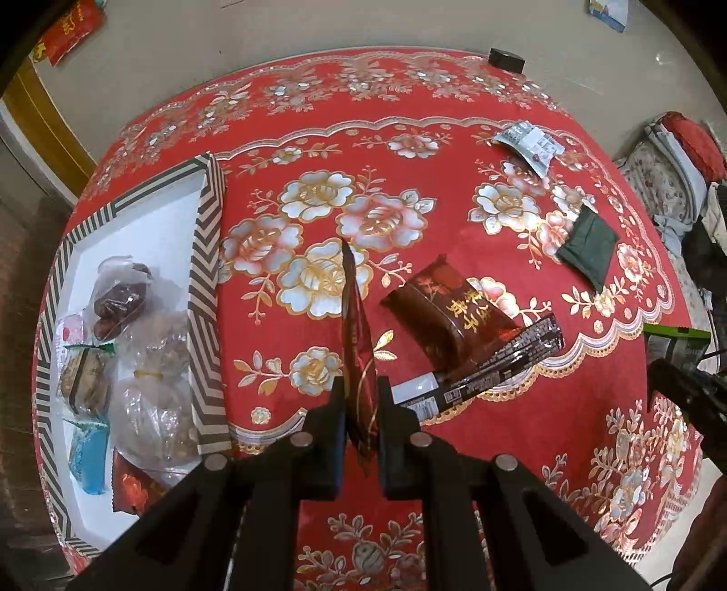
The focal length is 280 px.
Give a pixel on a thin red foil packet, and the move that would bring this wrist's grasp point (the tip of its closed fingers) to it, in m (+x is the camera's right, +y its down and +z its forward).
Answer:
(355, 336), offset (-0.002, -0.025, -0.016)

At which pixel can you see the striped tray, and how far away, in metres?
[207, 272], 0.158 metres

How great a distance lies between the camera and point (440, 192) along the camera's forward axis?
202 millimetres

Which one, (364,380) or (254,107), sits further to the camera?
(254,107)

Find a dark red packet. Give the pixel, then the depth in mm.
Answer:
(445, 313), 139 mm

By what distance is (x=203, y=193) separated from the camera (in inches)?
6.39

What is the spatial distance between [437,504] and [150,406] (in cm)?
14.6

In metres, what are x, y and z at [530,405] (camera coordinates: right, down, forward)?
(0.108, 0.058, 0.145)

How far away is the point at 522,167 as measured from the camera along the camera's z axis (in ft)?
0.71

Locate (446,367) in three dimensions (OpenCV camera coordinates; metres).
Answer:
(0.048, 0.029, 0.146)

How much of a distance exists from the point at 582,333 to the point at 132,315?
308 millimetres

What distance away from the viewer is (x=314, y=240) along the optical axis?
189 millimetres

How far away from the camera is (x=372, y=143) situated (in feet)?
0.74

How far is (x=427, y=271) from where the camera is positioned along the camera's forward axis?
0.16 metres

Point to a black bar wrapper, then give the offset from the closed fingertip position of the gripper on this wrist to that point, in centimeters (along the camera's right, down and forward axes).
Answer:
[481,368], offset (6.9, -0.3, 1.5)

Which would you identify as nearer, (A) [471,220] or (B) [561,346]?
(B) [561,346]

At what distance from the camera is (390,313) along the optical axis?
169mm

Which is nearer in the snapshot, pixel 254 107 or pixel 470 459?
pixel 470 459

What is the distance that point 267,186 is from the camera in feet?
0.69

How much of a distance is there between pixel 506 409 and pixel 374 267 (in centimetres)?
12.4

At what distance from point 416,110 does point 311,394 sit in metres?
0.30
